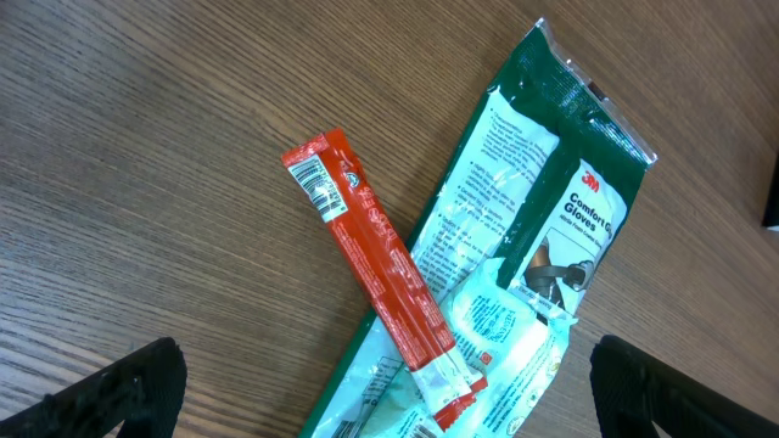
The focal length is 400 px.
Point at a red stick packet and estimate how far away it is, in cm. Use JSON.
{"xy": [323, 164], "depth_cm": 19.2}
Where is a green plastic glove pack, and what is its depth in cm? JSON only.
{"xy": [520, 224], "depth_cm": 23.0}
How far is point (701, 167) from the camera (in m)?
0.304
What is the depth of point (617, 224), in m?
0.256
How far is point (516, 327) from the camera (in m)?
0.205
